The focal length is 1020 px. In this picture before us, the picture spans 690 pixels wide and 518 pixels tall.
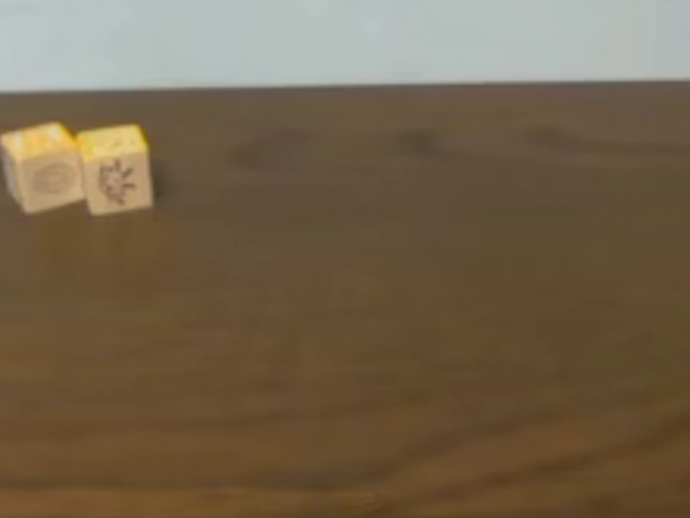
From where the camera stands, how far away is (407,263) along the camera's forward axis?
44.1cm

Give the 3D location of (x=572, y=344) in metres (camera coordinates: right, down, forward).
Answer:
(0.089, 0.033, 0.393)

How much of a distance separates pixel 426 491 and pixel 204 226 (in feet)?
0.61

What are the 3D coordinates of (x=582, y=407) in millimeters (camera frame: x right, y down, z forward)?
(86, 53, 363)

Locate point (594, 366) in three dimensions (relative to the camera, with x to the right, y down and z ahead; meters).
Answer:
(0.095, 0.041, 0.382)

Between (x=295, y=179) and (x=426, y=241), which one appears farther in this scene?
(x=295, y=179)

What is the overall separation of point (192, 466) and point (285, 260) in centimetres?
12.7

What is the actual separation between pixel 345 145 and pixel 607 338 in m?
0.20

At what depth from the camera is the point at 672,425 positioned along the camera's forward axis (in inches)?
13.92

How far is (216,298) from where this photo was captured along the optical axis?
0.42 meters

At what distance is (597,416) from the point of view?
1.176ft

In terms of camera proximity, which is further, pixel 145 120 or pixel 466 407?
pixel 145 120

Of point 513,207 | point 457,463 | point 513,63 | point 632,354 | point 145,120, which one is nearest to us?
point 457,463

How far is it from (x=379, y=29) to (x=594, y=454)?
319 millimetres

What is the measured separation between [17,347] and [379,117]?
254 mm

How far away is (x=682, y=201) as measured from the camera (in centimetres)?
48.6

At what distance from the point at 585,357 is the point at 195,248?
0.576ft

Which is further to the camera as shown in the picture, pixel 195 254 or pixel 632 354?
pixel 195 254

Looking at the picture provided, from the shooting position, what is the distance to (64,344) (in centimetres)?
39.4

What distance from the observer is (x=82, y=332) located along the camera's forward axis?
399 millimetres

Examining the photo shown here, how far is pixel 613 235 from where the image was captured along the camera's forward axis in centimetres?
46.1

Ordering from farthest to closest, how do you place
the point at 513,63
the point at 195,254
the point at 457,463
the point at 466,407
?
1. the point at 513,63
2. the point at 195,254
3. the point at 466,407
4. the point at 457,463

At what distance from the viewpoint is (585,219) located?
0.47m
